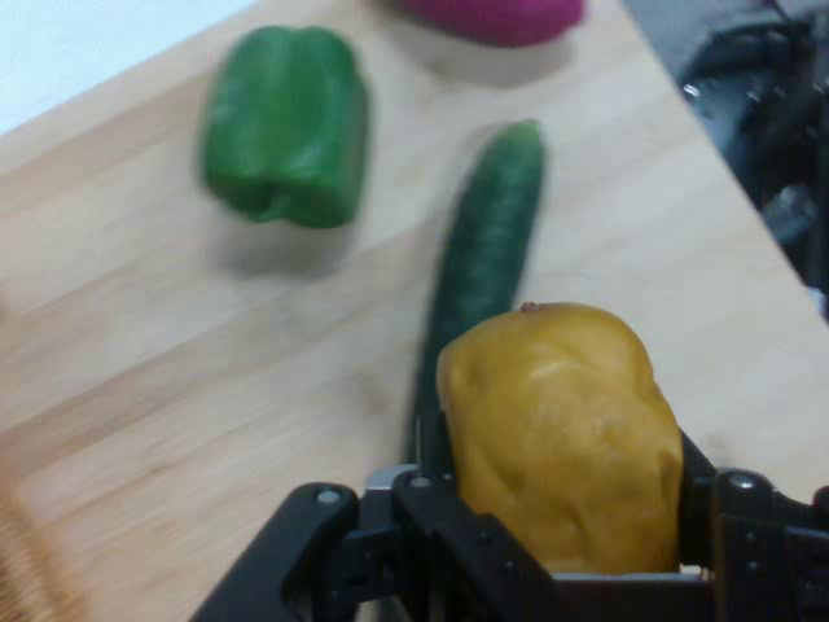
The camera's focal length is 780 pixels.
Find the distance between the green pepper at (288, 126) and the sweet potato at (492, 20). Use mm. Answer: 115 millimetres
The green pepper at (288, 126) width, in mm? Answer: 73 millimetres
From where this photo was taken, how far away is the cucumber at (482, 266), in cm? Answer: 32.1 centimetres
